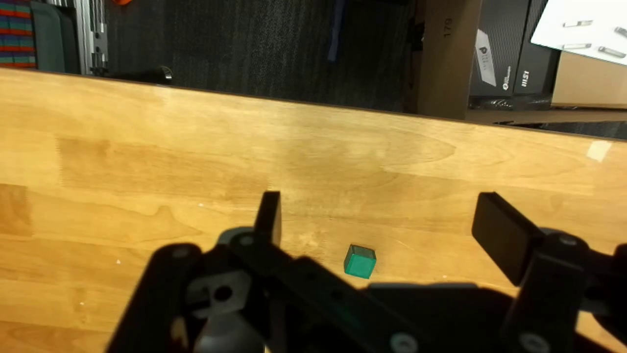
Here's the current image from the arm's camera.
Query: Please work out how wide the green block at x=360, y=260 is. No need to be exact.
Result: 0.04 m
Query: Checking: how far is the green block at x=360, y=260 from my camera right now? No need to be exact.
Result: 0.48 m
